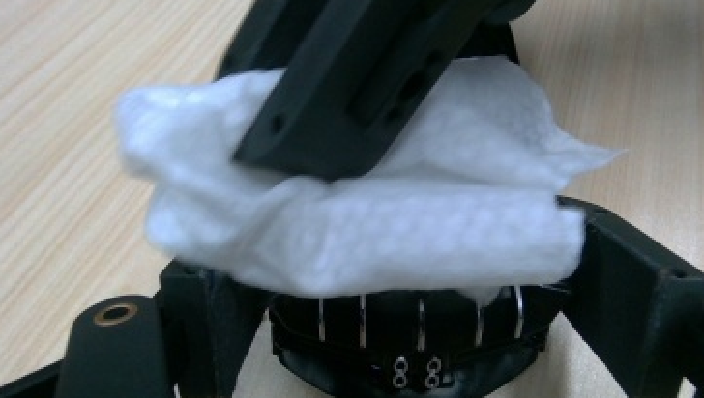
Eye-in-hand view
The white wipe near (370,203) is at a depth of 6.6 cm.
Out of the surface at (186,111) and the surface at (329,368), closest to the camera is the surface at (186,111).
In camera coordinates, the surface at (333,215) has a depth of 6.6 cm.
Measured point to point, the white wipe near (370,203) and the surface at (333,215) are 0.6 cm apart.
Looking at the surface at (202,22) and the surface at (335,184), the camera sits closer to the surface at (335,184).
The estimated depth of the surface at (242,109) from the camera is 6.8 cm.
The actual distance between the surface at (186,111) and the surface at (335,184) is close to 2.5 cm.
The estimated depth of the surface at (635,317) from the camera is 6.2 cm.
